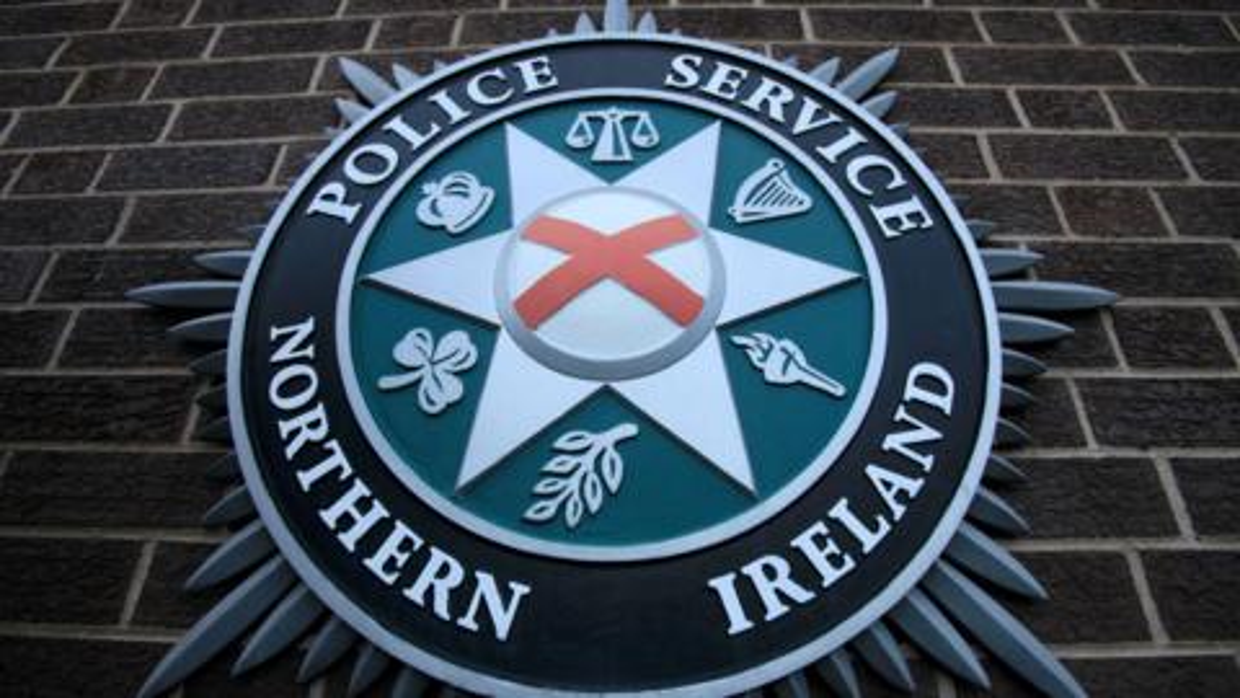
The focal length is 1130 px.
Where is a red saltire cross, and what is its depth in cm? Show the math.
Location: (608, 264)
Opposite edges: (517, 298), (693, 290)
Apparent size = √((693 - 517)² + (298 - 290)²) = 176 px
Real size ≈ 16.8 cm
Distance = focal length · real size / apparent size = 1130 · 16.8 / 176 = 107.9 cm
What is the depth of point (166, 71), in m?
1.375
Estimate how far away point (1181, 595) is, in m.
0.978
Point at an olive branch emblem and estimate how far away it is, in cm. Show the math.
Location: (579, 474)
Opposite edges: (536, 520), (629, 425)
Apparent size = √((629 - 536)² + (520 - 425)²) = 133 px
Real size ≈ 11.6 cm
Distance = focal length · real size / apparent size = 1130 · 11.6 / 133 = 98.6 cm
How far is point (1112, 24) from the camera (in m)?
1.367
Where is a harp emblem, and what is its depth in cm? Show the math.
Location: (768, 195)
Opposite edges: (729, 208), (799, 187)
Apparent size = √((799 - 729)² + (208 - 187)²) = 73 px
Real size ≈ 7.3 cm
Distance = focal length · real size / apparent size = 1130 · 7.3 / 73 = 113.0 cm
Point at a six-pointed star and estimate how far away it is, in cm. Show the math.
Location: (657, 391)
Opposite edges: (368, 277), (853, 277)
Apparent size = 853 - 368 = 485 px
Real size ≈ 44.7 cm
Distance = focal length · real size / apparent size = 1130 · 44.7 / 485 = 104.1 cm
